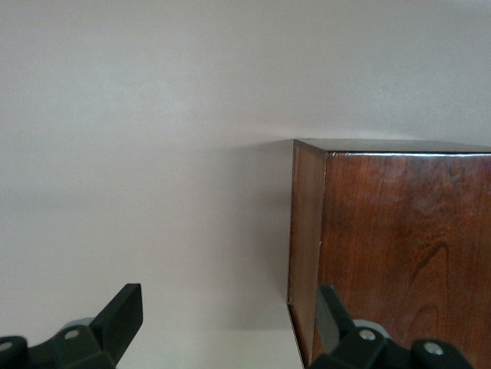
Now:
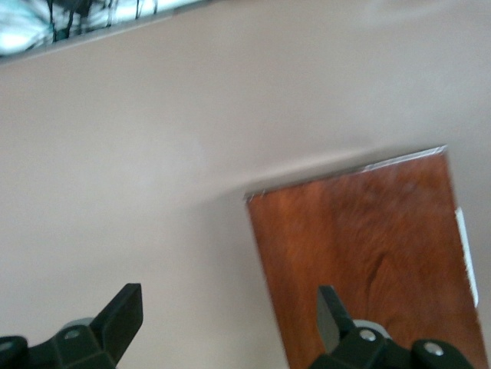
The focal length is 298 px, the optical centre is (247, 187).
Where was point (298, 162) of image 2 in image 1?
[350, 131]
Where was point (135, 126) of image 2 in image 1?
[186, 40]
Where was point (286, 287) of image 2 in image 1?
[338, 254]
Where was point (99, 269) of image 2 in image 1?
[106, 189]
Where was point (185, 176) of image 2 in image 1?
[228, 113]
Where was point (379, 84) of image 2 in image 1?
[455, 72]
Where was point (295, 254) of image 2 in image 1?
[359, 224]
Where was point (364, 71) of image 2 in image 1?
[445, 54]
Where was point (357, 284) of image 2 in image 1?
[406, 266]
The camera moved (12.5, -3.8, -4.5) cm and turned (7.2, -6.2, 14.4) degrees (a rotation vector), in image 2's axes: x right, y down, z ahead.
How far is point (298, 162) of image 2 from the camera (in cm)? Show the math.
Match in image 1: (350, 131)
Lens distortion: small
Without the rotation = (350, 131) rotated by (-7.2, 6.2, -14.4) degrees = (372, 139)
Shift in x = 372 - 298 = 74 px
Pixels from centre = 372 - 247 = 125 px
Depth = (focal length * move right - pixels from centre * move ahead) / shift = (298 * 12.5 - 125 * (-4.5)) / 74 = (3725 - (-562.5)) / 74 = 4287.5 / 74 = 57.9 cm
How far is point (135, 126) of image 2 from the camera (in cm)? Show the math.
Match in image 1: (186, 40)
Lens distortion: small
Without the rotation = (186, 40) rotated by (-7.2, 6.2, -14.4) degrees = (193, 100)
Shift in x = 193 - 135 = 58 px
Pixels from centre = 193 - 247 = -54 px
Depth = (focal length * move right - pixels from centre * move ahead) / shift = (298 * 12.5 - (-54) * (-4.5)) / 58 = (3725 - 243) / 58 = 3482 / 58 = 60.0 cm
